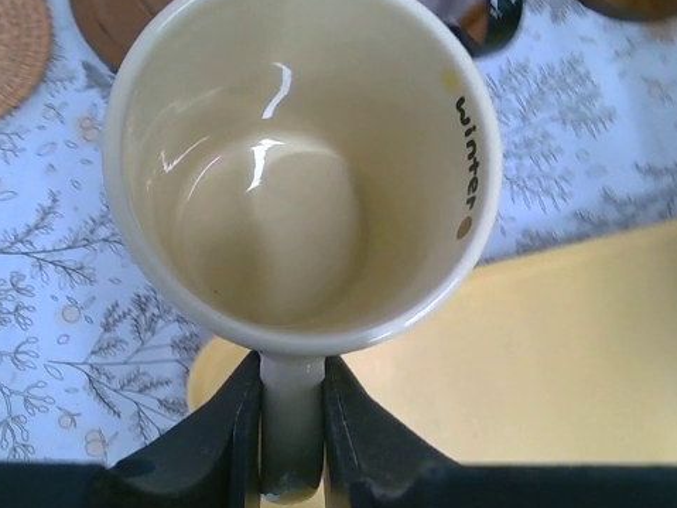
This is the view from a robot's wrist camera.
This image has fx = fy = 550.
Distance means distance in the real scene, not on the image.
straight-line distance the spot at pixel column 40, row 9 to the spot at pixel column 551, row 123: 27.4 cm
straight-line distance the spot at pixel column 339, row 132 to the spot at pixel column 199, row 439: 9.4 cm
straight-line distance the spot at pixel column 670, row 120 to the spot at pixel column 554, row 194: 7.8 cm
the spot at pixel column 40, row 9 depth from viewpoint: 28.0 cm
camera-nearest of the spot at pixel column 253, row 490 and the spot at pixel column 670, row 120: the spot at pixel column 253, row 490
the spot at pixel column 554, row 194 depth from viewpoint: 30.3 cm
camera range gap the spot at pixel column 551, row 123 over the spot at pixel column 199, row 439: 22.3 cm
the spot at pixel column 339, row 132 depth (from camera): 15.1 cm
